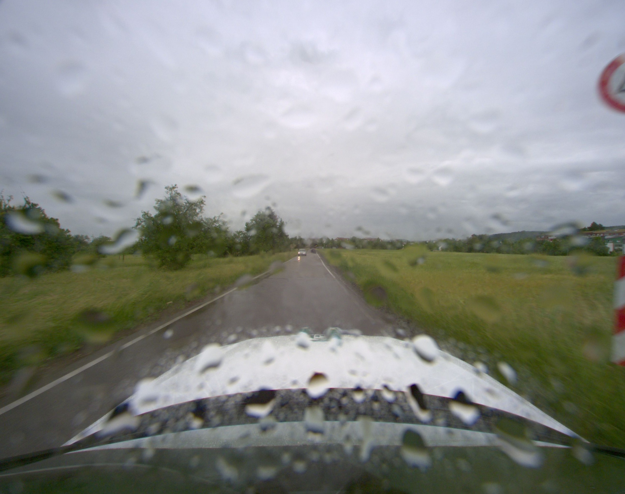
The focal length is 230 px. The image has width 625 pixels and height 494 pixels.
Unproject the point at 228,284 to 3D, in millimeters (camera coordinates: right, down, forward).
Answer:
(-3875, 1693, 10271)

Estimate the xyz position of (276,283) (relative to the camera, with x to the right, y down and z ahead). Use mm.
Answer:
(-1859, 1707, 10739)

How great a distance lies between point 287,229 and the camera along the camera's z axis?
44.7m

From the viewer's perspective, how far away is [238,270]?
12.4m

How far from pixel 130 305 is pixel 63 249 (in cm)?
1628

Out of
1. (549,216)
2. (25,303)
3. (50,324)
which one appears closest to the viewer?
(549,216)

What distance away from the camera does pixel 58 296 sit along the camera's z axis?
228 inches

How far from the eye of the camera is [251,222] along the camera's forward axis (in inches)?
1851

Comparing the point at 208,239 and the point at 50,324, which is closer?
the point at 50,324

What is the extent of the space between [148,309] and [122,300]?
674 millimetres

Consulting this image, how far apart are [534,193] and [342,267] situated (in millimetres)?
14002

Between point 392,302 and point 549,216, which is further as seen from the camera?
point 392,302

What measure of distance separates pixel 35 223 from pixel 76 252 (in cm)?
277

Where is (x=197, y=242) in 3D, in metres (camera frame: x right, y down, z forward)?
(-7.36, -0.17, 14.45)

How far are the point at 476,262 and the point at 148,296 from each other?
21.0m

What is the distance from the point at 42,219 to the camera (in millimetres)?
14851

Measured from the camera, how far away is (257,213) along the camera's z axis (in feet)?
161

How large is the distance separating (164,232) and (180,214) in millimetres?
1502

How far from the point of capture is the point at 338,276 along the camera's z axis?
13.2m

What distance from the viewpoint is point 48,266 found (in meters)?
14.6

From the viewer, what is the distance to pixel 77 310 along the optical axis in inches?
173

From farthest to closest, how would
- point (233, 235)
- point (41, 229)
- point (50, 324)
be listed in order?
point (233, 235), point (41, 229), point (50, 324)

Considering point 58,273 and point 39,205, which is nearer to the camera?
point 58,273
